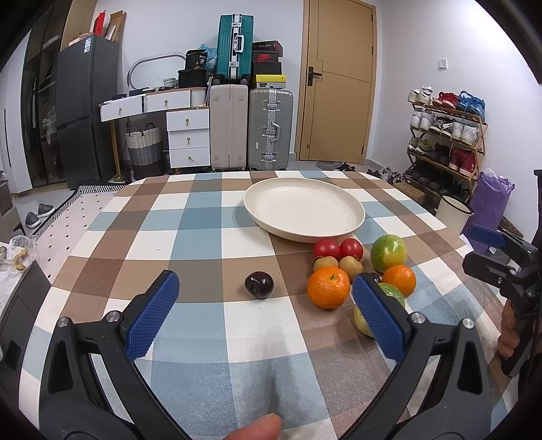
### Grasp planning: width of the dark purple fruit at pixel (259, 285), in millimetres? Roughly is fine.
approximately 33 mm

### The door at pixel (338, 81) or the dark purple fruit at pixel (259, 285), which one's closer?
the dark purple fruit

